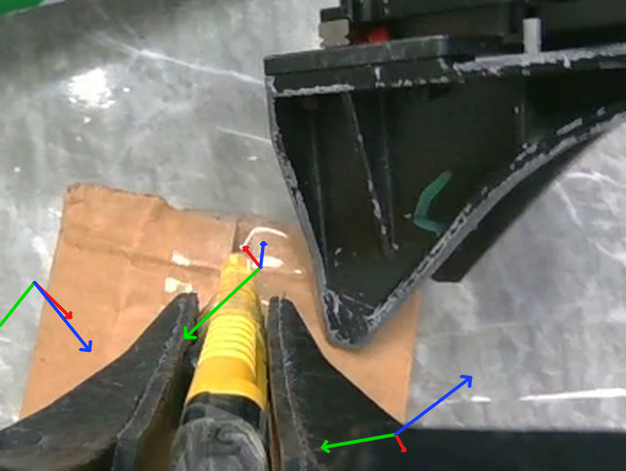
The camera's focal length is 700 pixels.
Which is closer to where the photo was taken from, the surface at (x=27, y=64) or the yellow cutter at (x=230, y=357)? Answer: The yellow cutter at (x=230, y=357)
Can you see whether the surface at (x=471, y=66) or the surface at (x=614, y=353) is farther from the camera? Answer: The surface at (x=614, y=353)
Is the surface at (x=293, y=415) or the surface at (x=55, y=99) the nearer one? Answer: The surface at (x=293, y=415)
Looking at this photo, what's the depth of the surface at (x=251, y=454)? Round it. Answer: Approximately 9 cm
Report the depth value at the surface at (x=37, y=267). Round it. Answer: Approximately 34 cm
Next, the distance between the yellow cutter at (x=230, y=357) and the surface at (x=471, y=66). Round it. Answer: Approximately 8 cm
